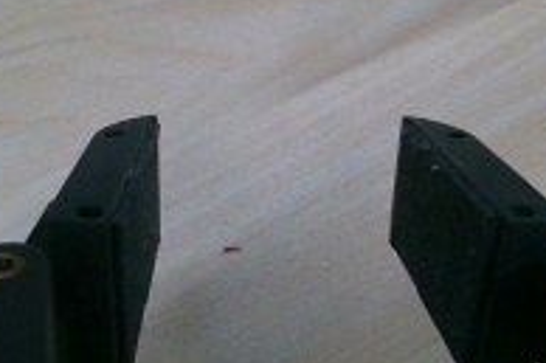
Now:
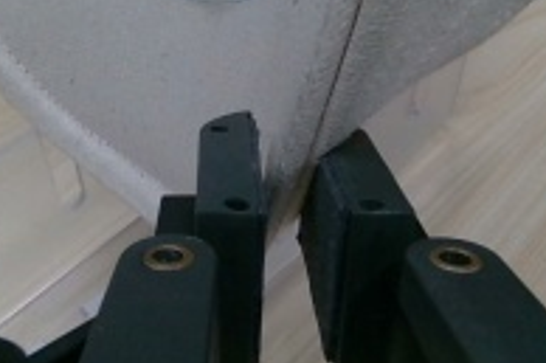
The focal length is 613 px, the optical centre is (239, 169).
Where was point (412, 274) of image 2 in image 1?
on the gripper
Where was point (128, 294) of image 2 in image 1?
on the gripper
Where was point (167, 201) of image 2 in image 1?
on the gripper
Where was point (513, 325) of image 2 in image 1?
on the gripper
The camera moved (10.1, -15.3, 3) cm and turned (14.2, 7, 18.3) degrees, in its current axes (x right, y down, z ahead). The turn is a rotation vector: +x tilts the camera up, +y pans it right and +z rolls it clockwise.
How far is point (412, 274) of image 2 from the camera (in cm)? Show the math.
Match in image 1: it moves with the camera, so can't triangulate
Estimated depth ≈ 7.4 cm
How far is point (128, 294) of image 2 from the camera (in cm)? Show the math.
Match in image 1: it moves with the camera, so can't triangulate
Estimated depth ≈ 6.8 cm
